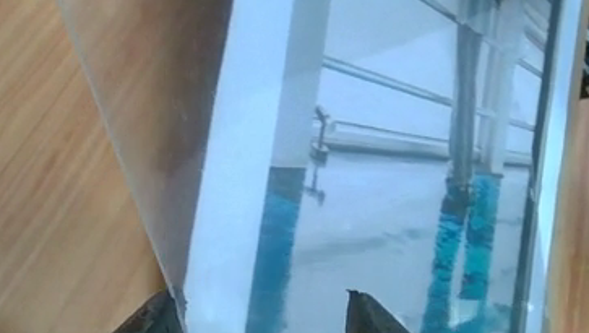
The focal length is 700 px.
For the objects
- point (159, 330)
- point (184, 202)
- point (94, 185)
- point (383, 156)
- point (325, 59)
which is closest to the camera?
point (159, 330)

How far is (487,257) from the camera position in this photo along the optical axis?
36.0 cm

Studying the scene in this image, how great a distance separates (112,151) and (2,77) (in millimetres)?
36

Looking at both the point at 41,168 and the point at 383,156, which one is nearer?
the point at 41,168

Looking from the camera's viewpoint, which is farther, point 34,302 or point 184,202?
point 184,202

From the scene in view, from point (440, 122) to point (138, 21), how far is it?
0.154m

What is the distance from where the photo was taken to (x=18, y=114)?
0.172 meters

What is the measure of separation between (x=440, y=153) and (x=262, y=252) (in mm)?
125

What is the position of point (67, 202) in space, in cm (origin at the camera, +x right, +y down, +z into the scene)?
(-5.9, 0.9, 18.0)

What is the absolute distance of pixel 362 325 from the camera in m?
0.121

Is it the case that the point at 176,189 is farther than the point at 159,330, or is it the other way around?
the point at 176,189

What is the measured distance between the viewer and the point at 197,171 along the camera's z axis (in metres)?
0.203

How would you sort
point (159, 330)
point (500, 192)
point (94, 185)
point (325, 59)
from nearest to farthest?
point (159, 330), point (94, 185), point (325, 59), point (500, 192)

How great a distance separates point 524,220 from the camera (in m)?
0.400

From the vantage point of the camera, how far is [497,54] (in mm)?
364

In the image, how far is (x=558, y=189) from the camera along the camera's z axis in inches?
17.40

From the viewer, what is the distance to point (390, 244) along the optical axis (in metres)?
0.282

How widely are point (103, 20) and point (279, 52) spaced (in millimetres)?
57

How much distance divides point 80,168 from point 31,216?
0.067ft

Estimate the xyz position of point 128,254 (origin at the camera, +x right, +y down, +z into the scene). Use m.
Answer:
(-0.046, 0.024, 0.193)

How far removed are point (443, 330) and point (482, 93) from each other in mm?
117

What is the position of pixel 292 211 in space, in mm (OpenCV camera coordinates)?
(-1, 15, 233)

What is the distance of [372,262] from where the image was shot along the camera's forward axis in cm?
27.2
